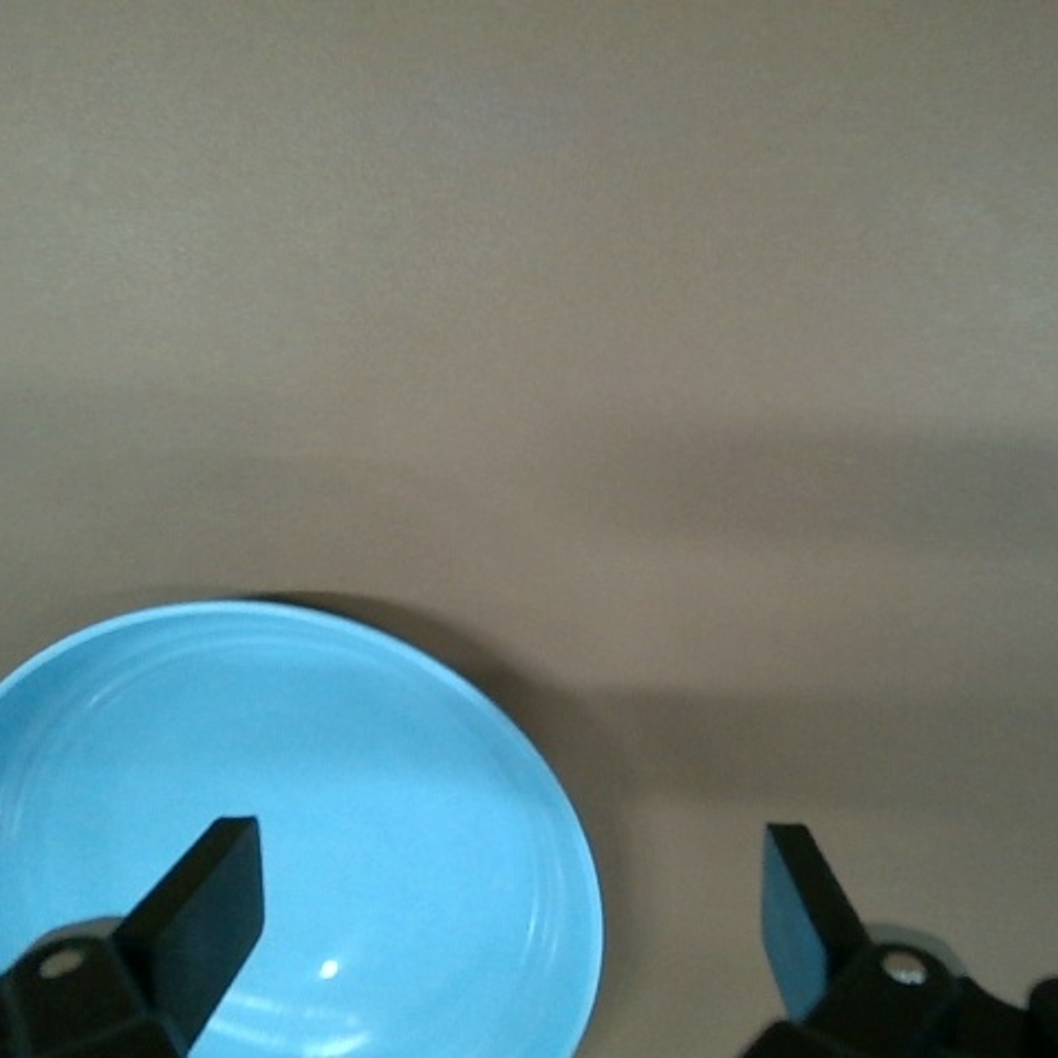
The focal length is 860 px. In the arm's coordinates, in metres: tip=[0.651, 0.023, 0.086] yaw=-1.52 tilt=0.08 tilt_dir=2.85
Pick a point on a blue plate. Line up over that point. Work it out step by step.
Blue plate: pixel (426, 858)
Where the gripper would land: (544, 679)
Gap right in the picture ≈ -0.037 m
Gap up in the picture ≈ -0.056 m
Picture right, in the arm's axes = (cos(yaw), sin(yaw)) = (cos(-1.52), sin(-1.52)) = (0.051, -0.999)
Picture up, in the arm's axes = (-sin(yaw), cos(yaw)) = (0.999, 0.051)
Move = gap right × picture right + gap up × picture up = -0.037 × (0.051, -0.999) + (-0.056) × (0.999, 0.051) = (-0.058, 0.034) m
Target = tip + move = (0.651, 0.023) + (-0.058, 0.034) = (0.593, 0.057) m
Distance to move = √((-0.058)² + 0.034²) = 0.067 m
Lined up already (within 0.02 m)? 0.067 ≥ 0.02, so no
